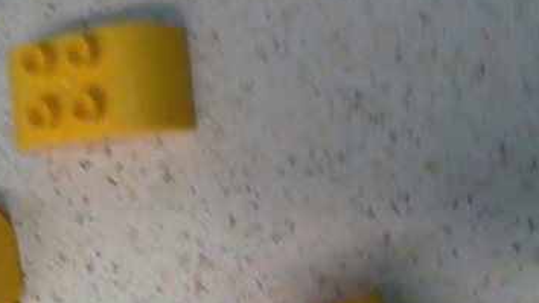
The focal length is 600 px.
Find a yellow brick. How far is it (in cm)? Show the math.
Location: (105, 81)
Endpoints: (11, 95), (189, 71)
Span in pixels = √((189 - 11)² + (95 - 71)²) = 180 px
Real span ≈ 5.7 cm
Depth = focal length · real span / span in pixels = 600 · 5.7 / 180 = 19.0 cm
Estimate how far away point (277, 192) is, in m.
0.180
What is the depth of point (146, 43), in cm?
17.4
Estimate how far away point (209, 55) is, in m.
0.183
